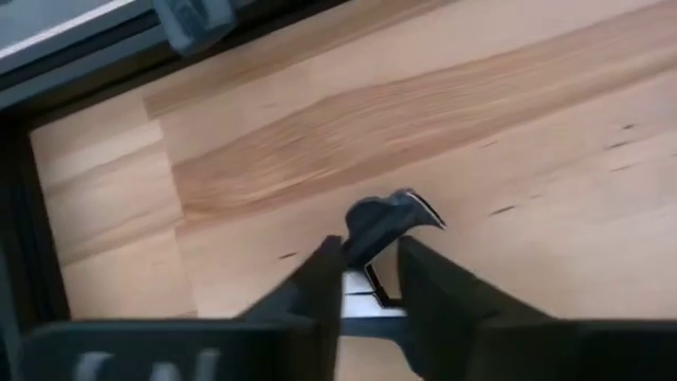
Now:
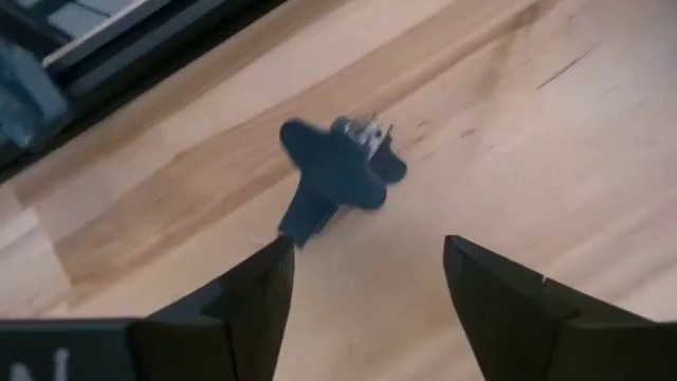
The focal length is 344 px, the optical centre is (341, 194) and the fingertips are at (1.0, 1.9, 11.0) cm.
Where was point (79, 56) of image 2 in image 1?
out of view
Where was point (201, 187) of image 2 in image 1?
[341, 142]
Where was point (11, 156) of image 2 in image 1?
[157, 58]
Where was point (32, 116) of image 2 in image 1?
[197, 18]
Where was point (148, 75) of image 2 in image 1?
[315, 0]
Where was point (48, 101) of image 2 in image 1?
[215, 5]
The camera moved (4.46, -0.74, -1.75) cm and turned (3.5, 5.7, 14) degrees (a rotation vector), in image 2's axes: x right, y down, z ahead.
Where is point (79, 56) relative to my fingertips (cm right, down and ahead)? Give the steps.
Match in image 1: out of view, so can't triangulate
Depth ~ 13.9 cm
Right of the camera = (x - centre x) * depth / focal length = (79 - 341) * 13.9 / 344 = -10.6 cm
Down from the camera = (y - centre y) * depth / focal length = (56 - 194) * 13.9 / 344 = -5.6 cm
Offset = (right, down, depth) - fingertips = (-10.6, -5.6, 13.9) - (1.0, 1.9, 11.0) = (-11.6, -7.5, 2.9) cm
Between the fingers? no
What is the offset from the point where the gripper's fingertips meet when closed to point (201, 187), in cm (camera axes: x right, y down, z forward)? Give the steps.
Match in image 1: (341, 142)
Lens distortion: small
Without the rotation = (341, 142) rotated by (-3.5, -5.7, -14) degrees = (297, 169)
Shift in x = 297 - 201 = 96 px
Pixels from centre = 297 - 341 = -44 px
Depth = (focal length * move right - pixels from centre * move ahead) / shift = (344 * 4.46 - (-44) * (-1.75)) / 96 = (1534.24 - 77) / 96 = 1457.24 / 96 = 15.2 cm
Right of the camera = (x - centre x) * depth / focal length = (201 - 341) * 15.2 / 344 = -6.2 cm
Down from the camera = (y - centre y) * depth / focal length = (187 - 194) * 15.2 / 344 = -0.3 cm
Offset = (right, down, depth) - fingertips = (-6.2, -0.3, 15.2) - (1.0, 1.9, 11.0) = (-7.2, -2.2, 4.2) cm
Between the fingers? no
